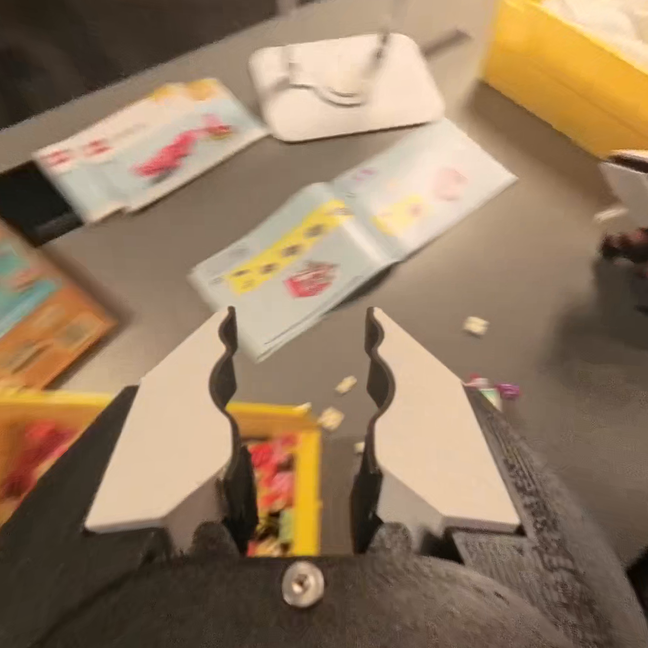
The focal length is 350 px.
- Depth of the open instruction booklet at [345, 254] from the viewer?
- Maybe 0.379m.
- Depth-wise, how much farther is the spot at [117, 273] than the yellow bin at [309, 461]?
- Around 0.099m, I think.
- Along the viewing direction, how far away is the grey table at [142, 254]?
- The grey table at [142, 254] sits about 0.380m away.
- how far is the spot at [597, 352] from the yellow bin at [309, 461] in real life
- Just about 0.327m.
- How much distance separates the camera from the spot at [626, 309]?
- Maybe 0.403m.
- Is the spot at [197, 475] out past 0.038m from the camera? True or false?
- True.
- Please compare the spot at [597, 352] and the spot at [183, 526] and say which is nearer to the camera.
- The spot at [183, 526] is the nearer one.
- please estimate depth for the spot at [578, 273]
- 0.415m.
